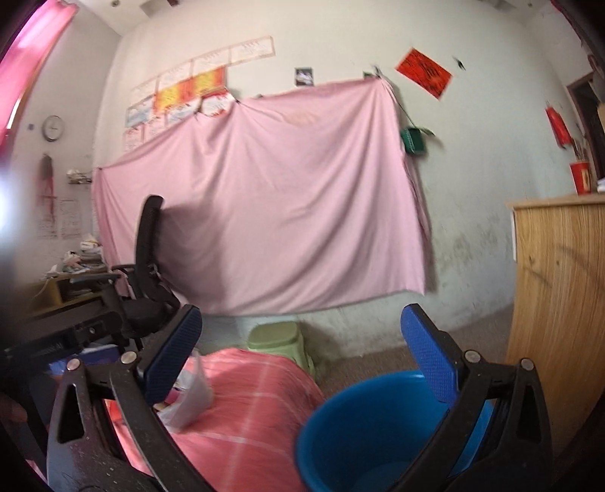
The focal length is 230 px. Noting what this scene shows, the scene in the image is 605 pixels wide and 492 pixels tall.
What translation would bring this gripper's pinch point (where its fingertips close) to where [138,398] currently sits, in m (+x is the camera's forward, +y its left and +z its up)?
(-0.086, 0.047, -0.009)

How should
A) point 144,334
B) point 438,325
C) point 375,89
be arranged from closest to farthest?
1. point 144,334
2. point 375,89
3. point 438,325

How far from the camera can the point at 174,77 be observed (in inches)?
45.27

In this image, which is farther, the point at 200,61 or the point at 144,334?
the point at 200,61

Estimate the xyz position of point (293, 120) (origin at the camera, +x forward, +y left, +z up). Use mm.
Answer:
(1074, 26, 616)

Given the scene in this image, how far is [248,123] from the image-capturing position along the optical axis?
109.5 centimetres

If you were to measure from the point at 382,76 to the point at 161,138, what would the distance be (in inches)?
53.50

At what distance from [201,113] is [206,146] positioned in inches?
9.02

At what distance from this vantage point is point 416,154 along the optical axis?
1.068 metres

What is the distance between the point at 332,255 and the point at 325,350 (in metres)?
0.531

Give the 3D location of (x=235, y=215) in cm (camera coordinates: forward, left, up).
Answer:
(112.4, 31.7, 13.0)

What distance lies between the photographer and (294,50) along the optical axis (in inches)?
42.76

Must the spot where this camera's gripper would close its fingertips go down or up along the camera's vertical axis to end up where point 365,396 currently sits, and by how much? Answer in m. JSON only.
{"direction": "down", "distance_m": 0.230}

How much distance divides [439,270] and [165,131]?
177.6cm

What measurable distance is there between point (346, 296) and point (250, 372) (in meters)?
0.818

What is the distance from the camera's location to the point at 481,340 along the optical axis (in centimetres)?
89.2

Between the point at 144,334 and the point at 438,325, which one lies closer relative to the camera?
the point at 144,334

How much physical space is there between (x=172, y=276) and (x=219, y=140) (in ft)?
2.575

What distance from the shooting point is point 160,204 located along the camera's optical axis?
95.6cm

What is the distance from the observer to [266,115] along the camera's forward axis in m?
1.083

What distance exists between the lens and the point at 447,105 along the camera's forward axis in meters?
1.029

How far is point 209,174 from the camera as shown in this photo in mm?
1118

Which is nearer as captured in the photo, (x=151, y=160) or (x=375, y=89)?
(x=375, y=89)

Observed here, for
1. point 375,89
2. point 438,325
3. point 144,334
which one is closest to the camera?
point 144,334

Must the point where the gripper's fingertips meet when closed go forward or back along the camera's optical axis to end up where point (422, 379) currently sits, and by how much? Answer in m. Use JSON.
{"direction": "forward", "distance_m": 0.172}

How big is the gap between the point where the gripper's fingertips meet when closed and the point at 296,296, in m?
1.008

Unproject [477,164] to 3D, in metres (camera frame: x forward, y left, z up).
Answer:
(1.034, -1.075, 0.462)
